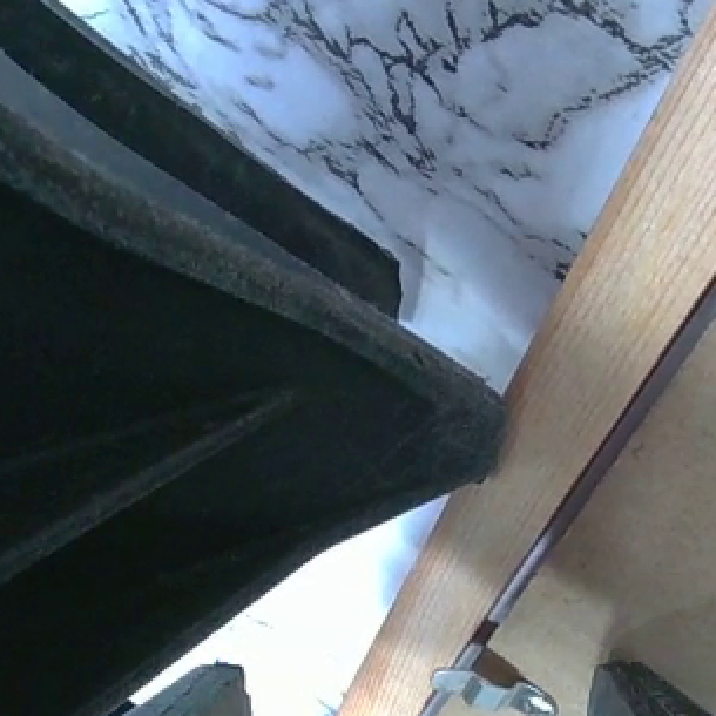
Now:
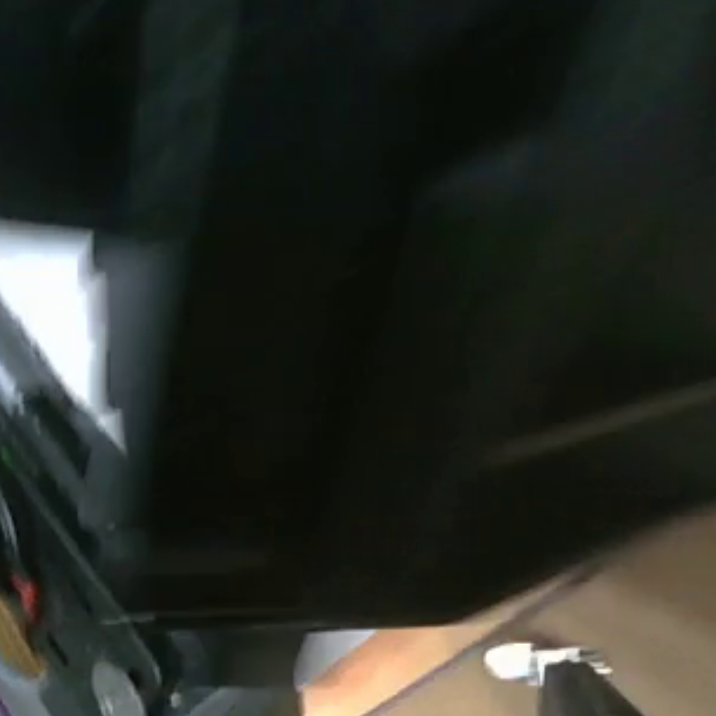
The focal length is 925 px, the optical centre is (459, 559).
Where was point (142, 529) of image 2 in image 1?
moved
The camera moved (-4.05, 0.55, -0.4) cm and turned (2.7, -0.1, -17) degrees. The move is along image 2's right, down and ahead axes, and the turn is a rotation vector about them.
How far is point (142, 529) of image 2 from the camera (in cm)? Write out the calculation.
Match in image 1: it moved, so can't triangulate
Estimated depth ~ 6.9 cm
